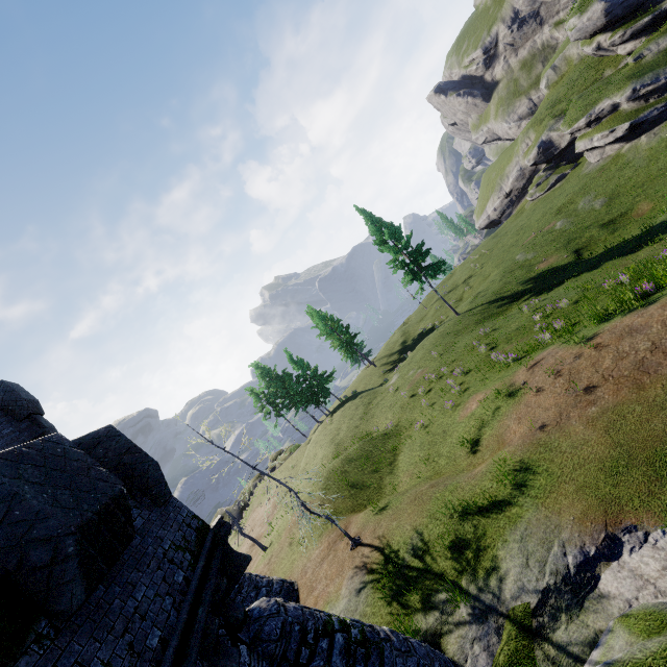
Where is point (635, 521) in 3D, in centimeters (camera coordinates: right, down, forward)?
(701, 437, 775)

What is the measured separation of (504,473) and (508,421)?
3124 mm

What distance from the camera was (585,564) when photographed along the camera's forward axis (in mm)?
7730

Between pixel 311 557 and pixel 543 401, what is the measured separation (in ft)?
41.8

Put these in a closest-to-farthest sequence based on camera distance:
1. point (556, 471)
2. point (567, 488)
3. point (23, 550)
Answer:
point (23, 550) < point (567, 488) < point (556, 471)

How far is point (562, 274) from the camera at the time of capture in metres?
27.0

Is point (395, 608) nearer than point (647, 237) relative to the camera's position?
Yes

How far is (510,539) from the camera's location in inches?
371

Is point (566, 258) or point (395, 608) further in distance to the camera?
point (566, 258)

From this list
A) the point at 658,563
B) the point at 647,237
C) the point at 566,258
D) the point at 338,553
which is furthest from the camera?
the point at 566,258

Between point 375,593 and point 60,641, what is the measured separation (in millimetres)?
10362

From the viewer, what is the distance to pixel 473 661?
7.76 meters

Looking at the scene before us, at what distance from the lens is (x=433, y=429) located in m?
19.2

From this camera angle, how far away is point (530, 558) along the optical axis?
8.64 metres

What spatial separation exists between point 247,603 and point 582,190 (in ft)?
149

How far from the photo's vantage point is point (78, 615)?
3.75m

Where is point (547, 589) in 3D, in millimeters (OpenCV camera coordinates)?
(5045, 6027, 7855)

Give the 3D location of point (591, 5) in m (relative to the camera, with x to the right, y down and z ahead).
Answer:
(25.84, -32.83, 33.41)

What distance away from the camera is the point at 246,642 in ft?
19.7

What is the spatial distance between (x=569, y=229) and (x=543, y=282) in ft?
27.0

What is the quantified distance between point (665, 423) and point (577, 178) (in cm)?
4053

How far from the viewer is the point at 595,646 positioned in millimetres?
6059

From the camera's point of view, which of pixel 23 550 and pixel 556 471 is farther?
pixel 556 471
